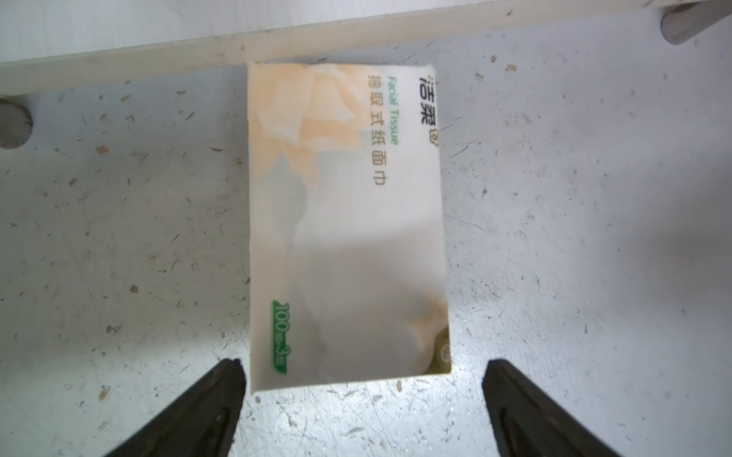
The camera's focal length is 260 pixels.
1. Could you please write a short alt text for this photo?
A pack of facial tissues lies on a speckled pale surface in front of a robot gripper's two dark fingers.
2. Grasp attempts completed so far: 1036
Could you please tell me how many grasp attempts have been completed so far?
So far, 1036 grasp attempts have been completed.
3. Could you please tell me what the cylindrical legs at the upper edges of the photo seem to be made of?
Metal, by the look of it
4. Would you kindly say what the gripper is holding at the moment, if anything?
Nothing; its jaws look empty
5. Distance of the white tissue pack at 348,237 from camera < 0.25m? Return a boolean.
true
